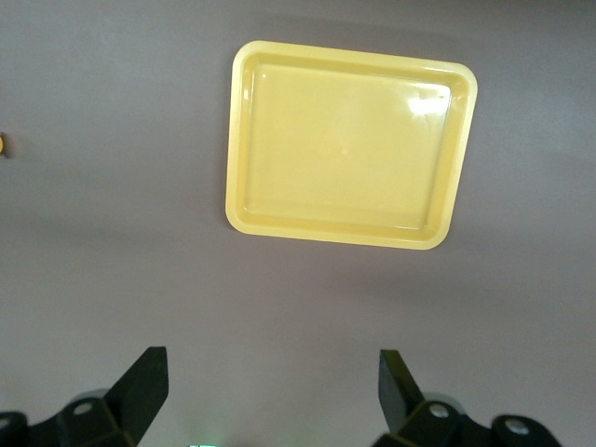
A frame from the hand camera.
[request] What depth does the camera see the point at 214,332 at? Tell me briefly.
[reply] 61.3cm from the camera.
[request] How far does the camera sit from the point at 444,20? Answer in a sentence.
[reply] The camera is 48.8cm from the point at 444,20.
[request] Not the pixel distance, the real one: how far is the point at 385,295 from the point at 38,341? Answer in a sentence.
[reply] I'd say 59.6cm.
[request] Looking at this photo, what's the depth of the point at 385,295? Answer in a sentence.
[reply] It's about 59.8cm away.
[request] How much extra depth does the point at 38,341 have over the point at 152,76? Tell me briefly.
[reply] by 11.1cm
